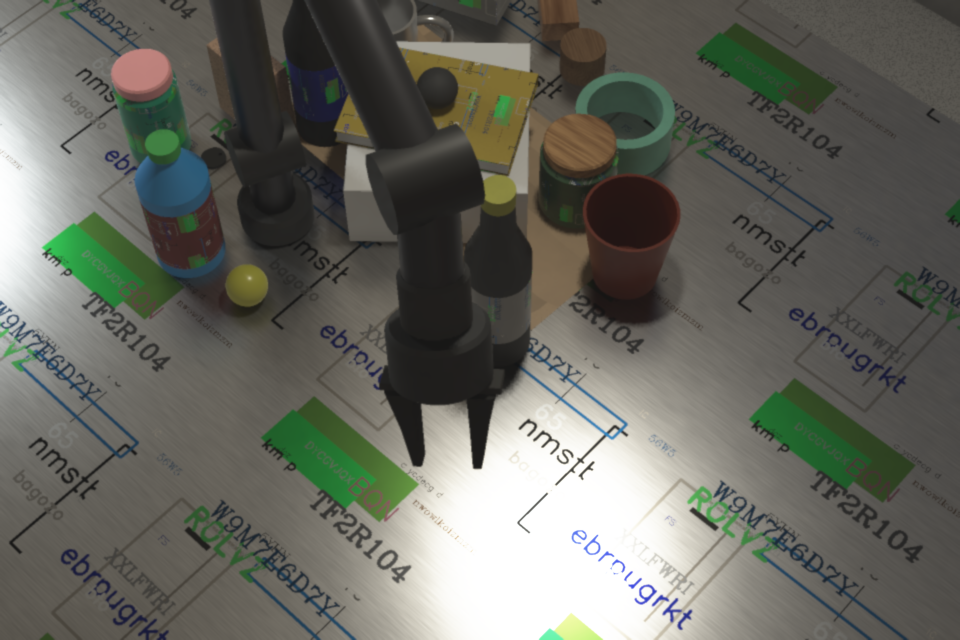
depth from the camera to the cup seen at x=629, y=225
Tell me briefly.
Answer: It's about 1.6 metres away.
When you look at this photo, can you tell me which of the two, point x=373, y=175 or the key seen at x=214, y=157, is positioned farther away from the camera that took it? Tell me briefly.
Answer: That's the key seen at x=214, y=157.
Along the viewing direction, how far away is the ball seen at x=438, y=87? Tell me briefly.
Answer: 1.5 metres or so.
